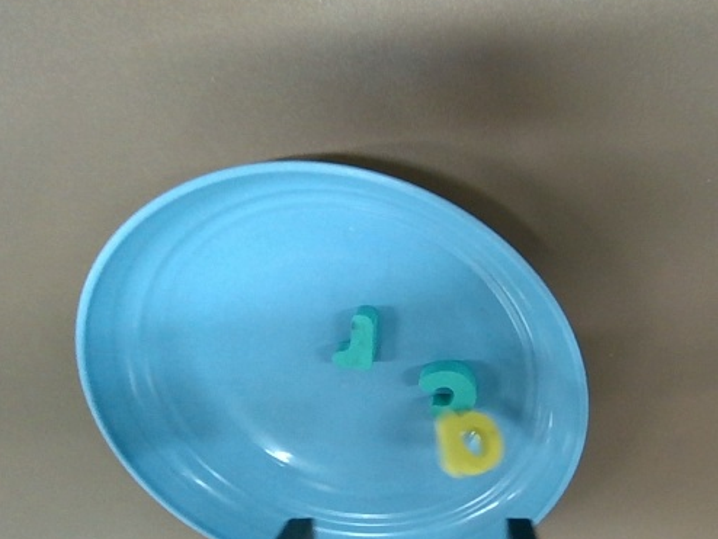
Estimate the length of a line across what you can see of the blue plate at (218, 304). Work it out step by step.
Physical size ≈ 19.2 cm
Edges: (80, 300), (584, 439)
Apparent size = √((584 - 80)² + (439 - 300)²) = 523 px
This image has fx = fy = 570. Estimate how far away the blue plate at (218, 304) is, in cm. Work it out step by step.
Distance from the camera = focal length · physical size / apparent size = 570 · 19.2 / 523 = 20.9 cm
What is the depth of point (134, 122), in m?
0.192
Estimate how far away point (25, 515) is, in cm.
29.6
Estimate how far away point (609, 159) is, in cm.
18.8
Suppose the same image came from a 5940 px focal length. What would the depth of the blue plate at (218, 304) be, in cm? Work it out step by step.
Distance from the camera = focal length · physical size / apparent size = 5940 · 19.2 / 523 = 218.1 cm
